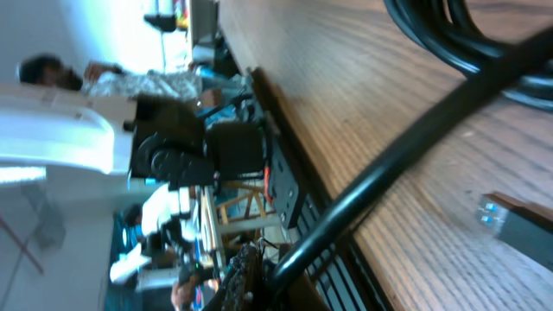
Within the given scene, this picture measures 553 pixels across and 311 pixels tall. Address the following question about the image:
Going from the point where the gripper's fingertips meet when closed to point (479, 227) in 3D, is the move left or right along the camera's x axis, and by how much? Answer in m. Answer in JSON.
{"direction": "right", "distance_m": 0.093}

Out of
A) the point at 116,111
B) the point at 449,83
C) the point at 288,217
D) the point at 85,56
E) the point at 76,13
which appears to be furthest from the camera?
the point at 85,56

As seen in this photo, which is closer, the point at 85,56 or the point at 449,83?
the point at 449,83

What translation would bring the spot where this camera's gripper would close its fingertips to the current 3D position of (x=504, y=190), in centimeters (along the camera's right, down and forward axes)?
(9.5, -2.0, 2.0)

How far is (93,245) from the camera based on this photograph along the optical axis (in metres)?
3.278

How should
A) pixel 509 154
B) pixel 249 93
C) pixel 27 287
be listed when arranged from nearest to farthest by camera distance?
1. pixel 509 154
2. pixel 249 93
3. pixel 27 287

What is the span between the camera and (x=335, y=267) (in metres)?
0.216

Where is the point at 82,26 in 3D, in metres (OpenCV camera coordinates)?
(-2.146, -1.429, 3.106)

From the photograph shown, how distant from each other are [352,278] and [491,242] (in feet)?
0.339

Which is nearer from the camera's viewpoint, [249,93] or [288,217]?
[288,217]

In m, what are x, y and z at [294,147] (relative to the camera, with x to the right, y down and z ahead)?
(0.023, -0.008, 0.320)

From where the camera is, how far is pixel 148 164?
0.268 meters

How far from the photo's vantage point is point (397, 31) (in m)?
0.162

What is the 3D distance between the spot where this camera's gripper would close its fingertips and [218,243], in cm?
119.6

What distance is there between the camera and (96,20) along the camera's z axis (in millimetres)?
3115

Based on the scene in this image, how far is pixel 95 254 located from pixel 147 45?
255.1 centimetres

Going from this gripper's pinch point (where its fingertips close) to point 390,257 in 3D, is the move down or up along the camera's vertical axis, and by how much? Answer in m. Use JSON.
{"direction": "down", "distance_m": 0.033}

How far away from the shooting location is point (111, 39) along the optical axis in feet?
10.709

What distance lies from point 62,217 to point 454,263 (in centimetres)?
414.0

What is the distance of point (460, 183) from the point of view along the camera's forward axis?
133 mm

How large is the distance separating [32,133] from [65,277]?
11.810 ft

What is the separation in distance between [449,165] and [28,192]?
4027 millimetres

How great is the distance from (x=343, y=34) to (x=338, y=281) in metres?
0.189

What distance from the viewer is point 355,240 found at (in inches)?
8.59

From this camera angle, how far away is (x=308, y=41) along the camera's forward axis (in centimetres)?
27.0

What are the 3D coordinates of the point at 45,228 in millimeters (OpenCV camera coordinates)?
(-2562, 835, 3106)
